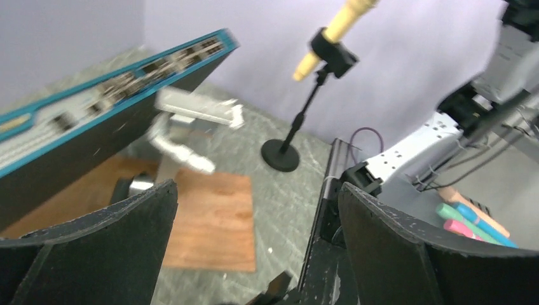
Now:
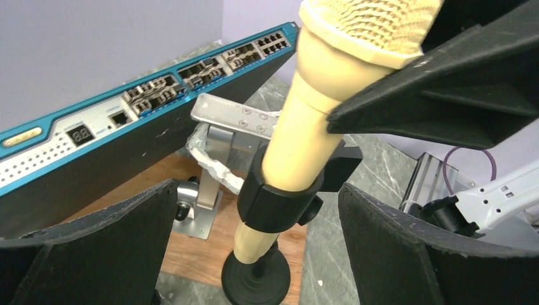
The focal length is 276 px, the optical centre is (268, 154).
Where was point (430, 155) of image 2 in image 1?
[340, 140]
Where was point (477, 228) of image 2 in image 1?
[381, 181]
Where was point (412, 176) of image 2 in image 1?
[329, 158]
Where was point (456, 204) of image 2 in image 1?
[366, 166]
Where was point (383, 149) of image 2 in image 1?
[304, 138]
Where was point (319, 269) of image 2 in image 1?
[267, 239]
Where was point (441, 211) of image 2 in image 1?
[353, 176]
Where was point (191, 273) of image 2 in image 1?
hidden
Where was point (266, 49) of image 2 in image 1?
[207, 52]
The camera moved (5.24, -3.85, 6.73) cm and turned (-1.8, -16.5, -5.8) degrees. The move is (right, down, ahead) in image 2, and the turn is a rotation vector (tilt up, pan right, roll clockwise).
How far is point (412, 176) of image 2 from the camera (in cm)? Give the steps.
In image 1: (329, 158)
Lens distortion: small
With the camera's turn undone = (329, 158) rotated by (1.8, 16.5, 5.8) degrees = (420, 160)
Parallax in y = 160 - 176 = -16 px
Pixels from centre = 160 - 154 = 6 px
Depth = (focal length · move down - pixels from centre · move ahead) / parallax = (276 · (-3.85) - 6 · 6.73) / (-16) = (-1062.6 - 40.38) / (-16) = -1102.98 / (-16) = 68.9 cm
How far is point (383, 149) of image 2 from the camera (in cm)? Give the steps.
In image 1: (304, 138)
Lens distortion: small
With the camera's turn undone = (304, 138) rotated by (1.8, 16.5, 5.8) degrees = (393, 136)
Parallax in y = 136 - 149 = -13 px
Pixels from centre = 136 - 154 = -18 px
Depth = (focal length · move down - pixels from centre · move ahead) / parallax = (276 · (-3.85) - (-18) · 6.73) / (-13) = (-1062.6 - (-121.14)) / (-13) = -941.46 / (-13) = 72.4 cm
